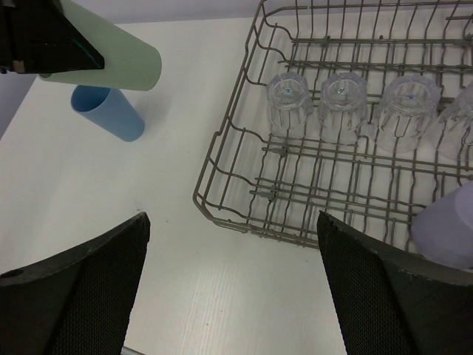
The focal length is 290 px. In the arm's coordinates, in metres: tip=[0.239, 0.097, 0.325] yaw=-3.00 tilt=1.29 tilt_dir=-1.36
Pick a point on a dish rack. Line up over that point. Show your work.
Dish rack: at (264, 185)
Going straight down, the gripper lands at: (288, 275)
Offset right in the image ≈ -0.026 m
Offset up in the image ≈ 0.147 m
Image right, in the arm's axes = (cos(yaw), sin(yaw)) = (cos(-3.00), sin(-3.00)) = (-0.990, -0.141)
Image up, in the arm's axes = (-sin(yaw), cos(yaw)) = (0.141, -0.990)
Move = offset right × image right + offset up × image up = -0.026 × (-0.990, -0.141) + 0.147 × (0.141, -0.990) = (0.046, -0.142) m
New position = tip + move = (0.239, 0.097) + (0.046, -0.142) = (0.285, -0.045) m
Distance to move = √(0.046² + (-0.142)²) = 0.149 m
Lined up before the move (within 0.02 m)? 0.149 ≥ 0.02, so no
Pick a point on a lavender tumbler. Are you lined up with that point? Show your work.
Lavender tumbler: at (442, 228)
Going straight down, the gripper lands at: (288, 275)
Offset right in the image ≈ 0.179 m
Offset up in the image ≈ 0.033 m
Image right, in the arm's axes = (cos(yaw), sin(yaw)) = (cos(-3.00), sin(-3.00)) = (-0.990, -0.141)
Image up, in the arm's axes = (-sin(yaw), cos(yaw)) = (0.141, -0.990)
Move = offset right × image right + offset up × image up = 0.179 × (-0.990, -0.141) + 0.033 × (0.141, -0.990) = (-0.173, -0.058) m
New position = tip + move = (0.239, 0.097) + (-0.173, -0.058) = (0.066, 0.039) m
Distance to move = √((-0.173)² + (-0.058)²) = 0.182 m
Lined up (within 0.02 m)? 0.182 ≥ 0.02, so no
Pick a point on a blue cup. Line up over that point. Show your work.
Blue cup: at (104, 106)
Going straight down, the gripper lands at: (288, 275)
Offset right in the image ≈ -0.278 m
Offset up in the image ≈ 0.275 m
Image right, in the arm's axes = (cos(yaw), sin(yaw)) = (cos(-3.00), sin(-3.00)) = (-0.990, -0.141)
Image up, in the arm's axes = (-sin(yaw), cos(yaw)) = (0.141, -0.990)
Move = offset right × image right + offset up × image up = -0.278 × (-0.990, -0.141) + 0.275 × (0.141, -0.990) = (0.314, -0.233) m
New position = tip + move = (0.239, 0.097) + (0.314, -0.233) = (0.553, -0.136) m
Distance to move = √(0.314² + (-0.233)²) = 0.391 m
Lined up before the move (within 0.02 m)? 0.391 ≥ 0.02, so no
